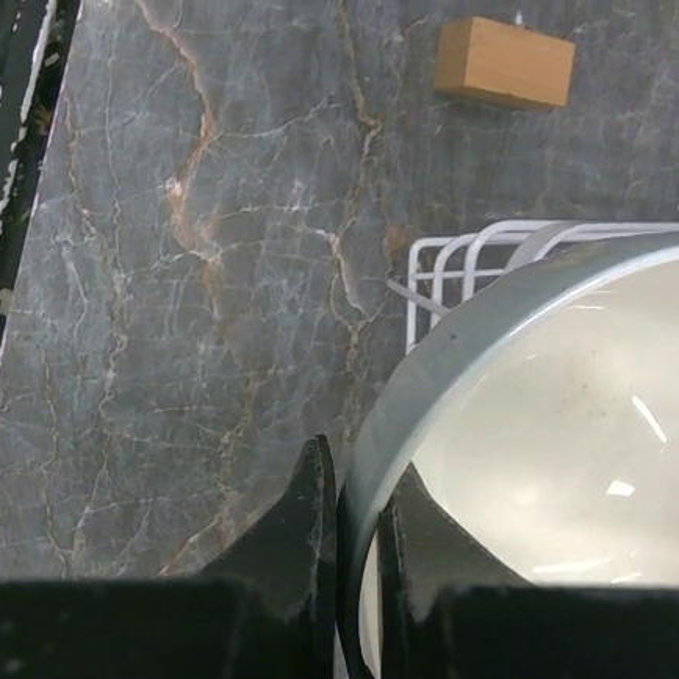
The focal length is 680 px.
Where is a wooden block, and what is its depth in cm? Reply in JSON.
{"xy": [502, 63], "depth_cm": 25.9}
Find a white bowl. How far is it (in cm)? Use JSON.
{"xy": [661, 415], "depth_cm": 16.4}
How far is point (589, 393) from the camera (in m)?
0.16
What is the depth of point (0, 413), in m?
0.24
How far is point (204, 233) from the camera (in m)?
0.25
